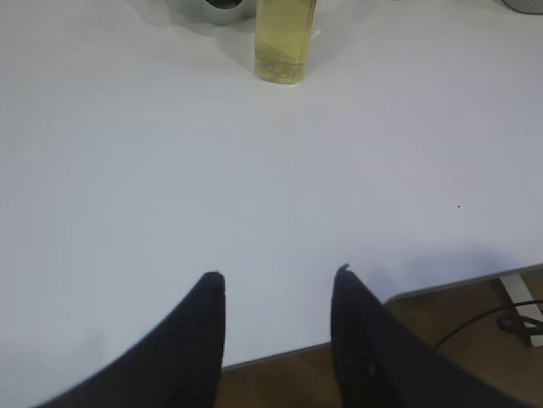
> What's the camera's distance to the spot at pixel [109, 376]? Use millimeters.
71
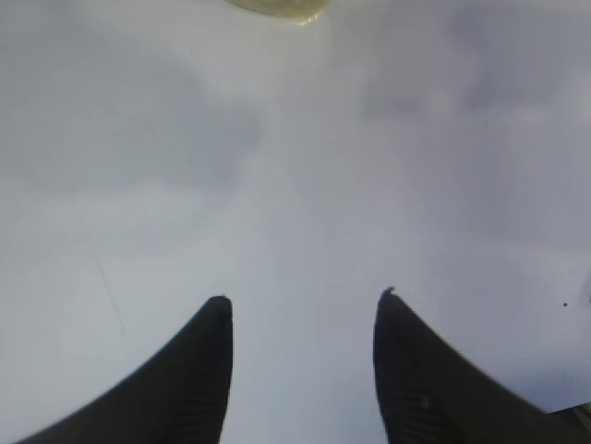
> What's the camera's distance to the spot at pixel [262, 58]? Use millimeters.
235
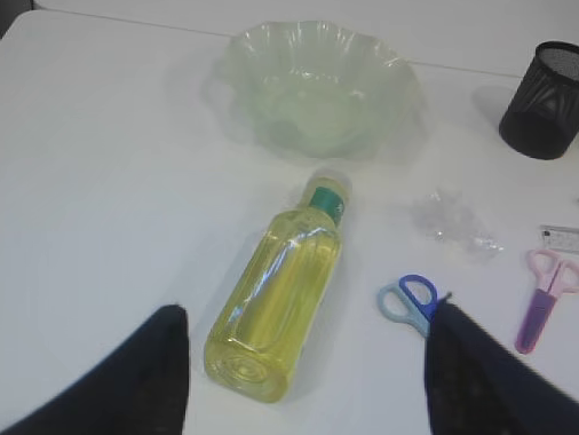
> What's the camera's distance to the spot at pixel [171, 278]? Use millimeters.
454
